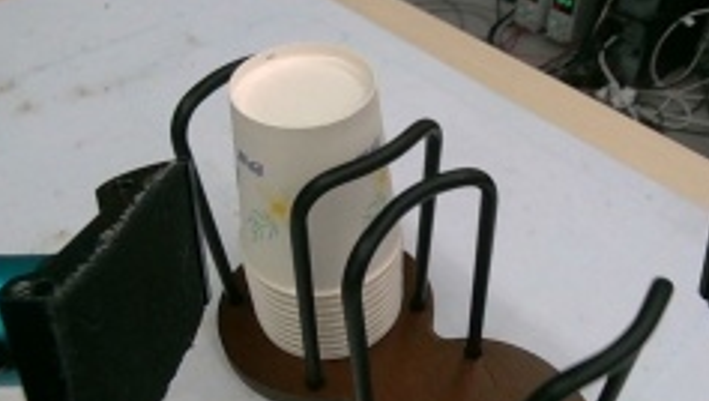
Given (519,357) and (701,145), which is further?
(701,145)

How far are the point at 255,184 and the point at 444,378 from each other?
0.410ft

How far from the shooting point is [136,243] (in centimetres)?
8.6

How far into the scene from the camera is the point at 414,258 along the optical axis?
1.134ft

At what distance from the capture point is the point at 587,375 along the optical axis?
0.158m

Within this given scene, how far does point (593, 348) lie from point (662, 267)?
0.239ft

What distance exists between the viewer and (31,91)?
496 mm

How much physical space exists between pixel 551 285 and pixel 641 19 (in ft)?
4.382

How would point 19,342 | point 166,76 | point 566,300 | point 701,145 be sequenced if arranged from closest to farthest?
point 19,342 → point 566,300 → point 166,76 → point 701,145

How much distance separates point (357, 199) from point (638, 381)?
0.167m

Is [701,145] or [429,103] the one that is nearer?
[429,103]

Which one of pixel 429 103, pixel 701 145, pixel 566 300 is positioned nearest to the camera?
pixel 566 300

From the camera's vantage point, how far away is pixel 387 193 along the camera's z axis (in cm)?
26.8

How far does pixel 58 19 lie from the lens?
1.880 feet

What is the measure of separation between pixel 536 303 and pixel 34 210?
0.297 meters

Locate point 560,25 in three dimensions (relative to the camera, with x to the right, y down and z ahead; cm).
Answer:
(55.7, -47.0, 173.0)

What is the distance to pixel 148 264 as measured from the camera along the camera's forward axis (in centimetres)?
8.9

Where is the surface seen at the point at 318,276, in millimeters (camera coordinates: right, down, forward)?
(-14, 31, 260)

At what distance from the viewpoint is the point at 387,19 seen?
593 millimetres

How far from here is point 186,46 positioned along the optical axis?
53.6 centimetres

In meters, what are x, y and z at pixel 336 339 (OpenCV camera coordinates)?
(-0.008, 0.062, 0.290)

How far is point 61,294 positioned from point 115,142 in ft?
1.317

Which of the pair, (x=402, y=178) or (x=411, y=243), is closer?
(x=411, y=243)
